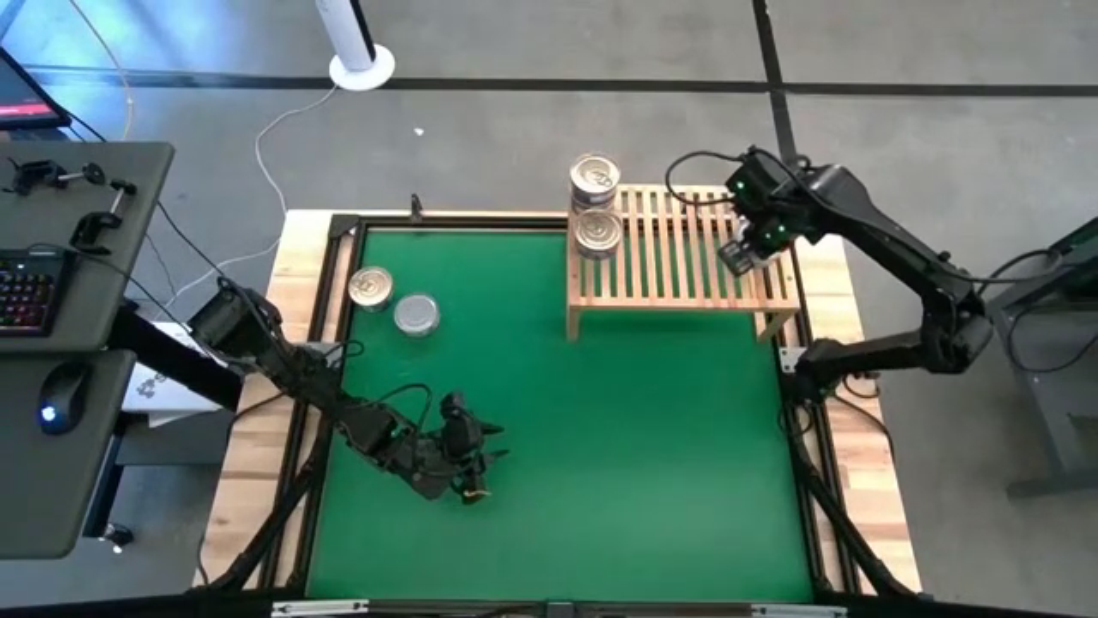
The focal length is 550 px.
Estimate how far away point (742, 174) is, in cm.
76.6
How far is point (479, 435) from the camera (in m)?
0.84
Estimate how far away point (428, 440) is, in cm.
85.0
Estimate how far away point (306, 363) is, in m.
0.70
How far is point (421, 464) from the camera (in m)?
0.76
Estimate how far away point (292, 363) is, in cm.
68.2
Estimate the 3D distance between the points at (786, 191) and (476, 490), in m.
0.62
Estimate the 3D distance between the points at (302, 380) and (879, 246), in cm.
74.0
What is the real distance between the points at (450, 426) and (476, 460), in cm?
7.6
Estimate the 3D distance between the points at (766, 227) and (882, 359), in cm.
25.3
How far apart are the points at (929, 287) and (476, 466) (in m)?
0.68
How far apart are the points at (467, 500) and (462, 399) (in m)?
0.16
